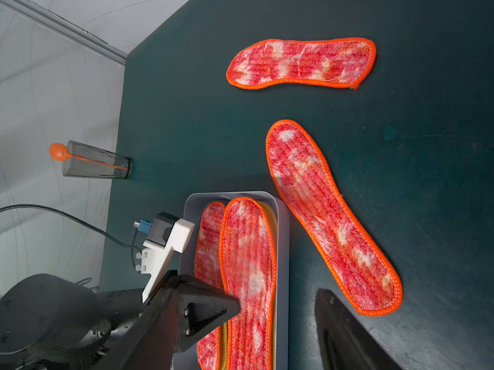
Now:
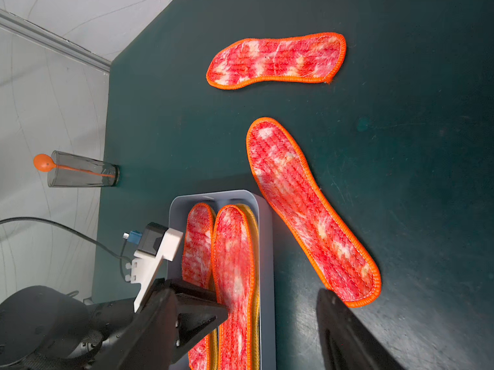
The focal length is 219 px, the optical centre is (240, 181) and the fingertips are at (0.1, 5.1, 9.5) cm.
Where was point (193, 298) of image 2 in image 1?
[204, 288]
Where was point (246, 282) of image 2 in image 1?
[267, 277]
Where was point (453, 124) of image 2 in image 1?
[487, 139]
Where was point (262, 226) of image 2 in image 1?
[280, 226]
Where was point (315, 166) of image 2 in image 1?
[337, 171]
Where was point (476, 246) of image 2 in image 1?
out of view
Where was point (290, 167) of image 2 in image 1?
[311, 172]
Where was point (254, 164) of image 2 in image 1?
[273, 166]
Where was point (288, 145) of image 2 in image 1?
[310, 149]
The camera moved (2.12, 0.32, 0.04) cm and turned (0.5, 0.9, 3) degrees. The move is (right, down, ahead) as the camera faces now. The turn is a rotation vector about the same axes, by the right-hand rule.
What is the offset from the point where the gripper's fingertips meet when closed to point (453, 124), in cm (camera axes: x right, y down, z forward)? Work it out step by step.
Match in image 1: (487, 139)
Lens distortion: small
With the camera's turn undone = (487, 139) rotated by (-0.5, -0.9, -3) degrees = (476, 129)
Shift in x = 476 - 453 = 23 px
Pixels from centre = 476 - 240 = 236 px
Depth = (focal length * move right - pixels from centre * move ahead) / shift = (219 * 2.12 - 236 * 0.04) / 23 = (464.28 - 9.44) / 23 = 454.84 / 23 = 19.8 cm
Right of the camera ~ 19.3 cm
Down from the camera ~ -4.7 cm
From the fingertips = (right, down, depth) - fingertips = (19.3, -4.7, 19.8) - (0.1, 5.1, 9.5) = (19.2, -9.8, 10.3) cm
Is that point where the fingertips would close? no
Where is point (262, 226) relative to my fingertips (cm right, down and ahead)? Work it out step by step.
Match in image 1: (280, 226)
Lens distortion: small
With the camera's turn undone = (280, 226) rotated by (-0.5, -0.9, -3) degrees = (279, 226)
Shift in x = 279 - 262 = 17 px
Pixels from centre = 279 - 240 = 39 px
Depth = (focal length * move right - pixels from centre * move ahead) / shift = (219 * 2.12 - 39 * 0.04) / 17 = (464.28 - 1.56) / 17 = 462.72 / 17 = 27.2 cm
Right of the camera ~ 2.8 cm
Down from the camera ~ 5.3 cm
From the fingertips = (right, down, depth) - fingertips = (2.8, 5.3, 27.2) - (0.1, 5.1, 9.5) = (2.7, 0.2, 17.7) cm
Is that point where the fingertips would close? no
